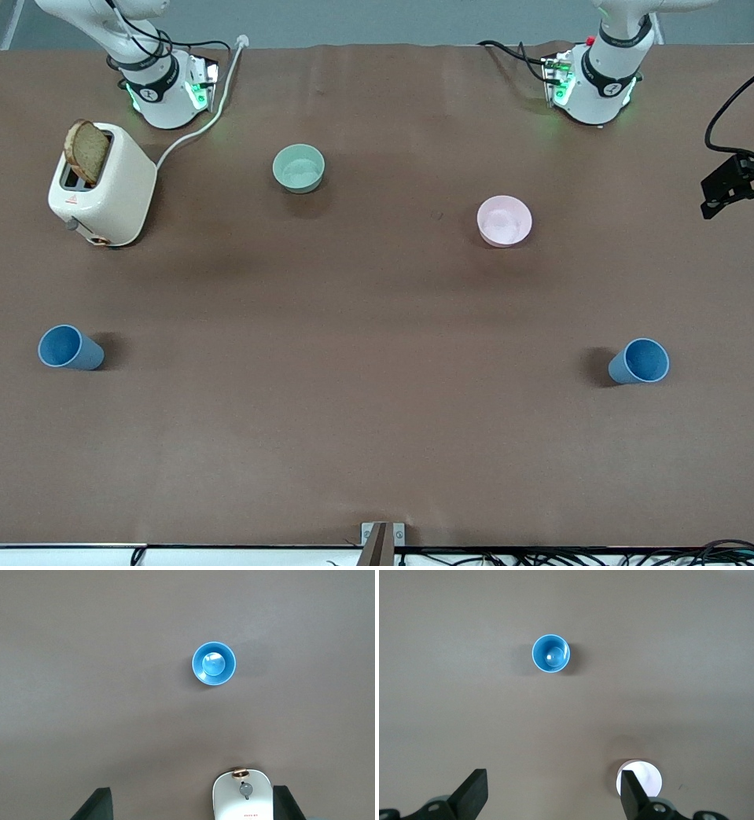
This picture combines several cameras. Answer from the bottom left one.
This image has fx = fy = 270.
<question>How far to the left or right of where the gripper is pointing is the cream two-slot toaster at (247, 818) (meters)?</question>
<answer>right: 0.076</answer>
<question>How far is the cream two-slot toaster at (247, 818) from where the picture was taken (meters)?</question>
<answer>0.475</answer>
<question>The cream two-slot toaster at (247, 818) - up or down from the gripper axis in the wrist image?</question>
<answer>down</answer>
